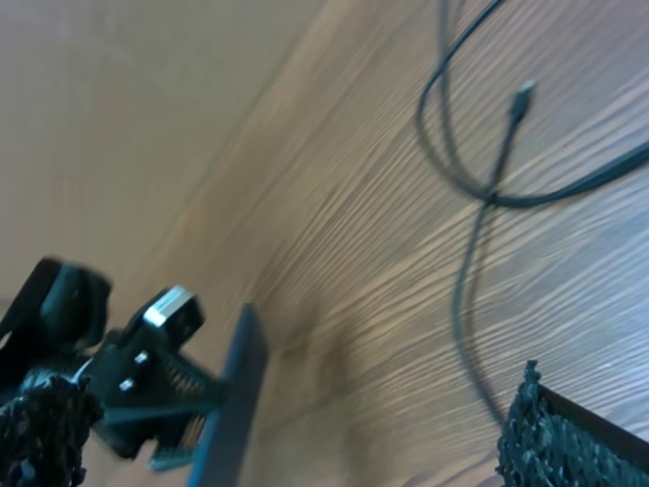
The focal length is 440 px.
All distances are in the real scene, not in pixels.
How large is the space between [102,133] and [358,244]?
459mm

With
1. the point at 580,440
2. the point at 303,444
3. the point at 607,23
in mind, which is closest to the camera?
the point at 580,440

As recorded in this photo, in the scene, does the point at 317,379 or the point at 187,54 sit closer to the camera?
the point at 317,379

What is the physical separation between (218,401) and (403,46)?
368 mm

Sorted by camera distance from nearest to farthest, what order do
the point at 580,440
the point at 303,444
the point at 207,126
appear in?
1. the point at 580,440
2. the point at 303,444
3. the point at 207,126

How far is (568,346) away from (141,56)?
0.580 meters

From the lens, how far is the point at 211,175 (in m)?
0.740

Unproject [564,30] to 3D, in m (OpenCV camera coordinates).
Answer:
(0.170, -0.152, 0.319)

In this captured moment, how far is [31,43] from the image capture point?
0.518m

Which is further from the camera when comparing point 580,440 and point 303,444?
point 303,444

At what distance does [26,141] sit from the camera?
625 mm

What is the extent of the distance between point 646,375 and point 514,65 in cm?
23.2

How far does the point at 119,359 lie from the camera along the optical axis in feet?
0.957

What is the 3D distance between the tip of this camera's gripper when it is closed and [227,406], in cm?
23.0

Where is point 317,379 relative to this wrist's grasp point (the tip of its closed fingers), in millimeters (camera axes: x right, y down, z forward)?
(-3, 105, 356)

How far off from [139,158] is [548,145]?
608 millimetres

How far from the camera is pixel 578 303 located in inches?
11.12

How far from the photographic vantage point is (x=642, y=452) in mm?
66

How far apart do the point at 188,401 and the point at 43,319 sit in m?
0.156

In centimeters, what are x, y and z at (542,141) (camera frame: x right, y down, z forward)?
(15.4, -7.2, 31.7)

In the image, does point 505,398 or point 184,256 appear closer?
point 505,398

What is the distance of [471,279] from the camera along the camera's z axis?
340 millimetres

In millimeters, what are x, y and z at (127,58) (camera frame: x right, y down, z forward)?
(-261, -245, 564)

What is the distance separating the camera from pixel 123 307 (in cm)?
98.6

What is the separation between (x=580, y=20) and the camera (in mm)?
312

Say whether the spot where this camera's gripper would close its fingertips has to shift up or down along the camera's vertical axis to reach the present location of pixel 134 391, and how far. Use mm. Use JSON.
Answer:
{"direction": "down", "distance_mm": 64}

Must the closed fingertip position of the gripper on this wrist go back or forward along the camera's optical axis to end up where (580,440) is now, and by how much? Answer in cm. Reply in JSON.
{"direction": "back", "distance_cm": 2.0}
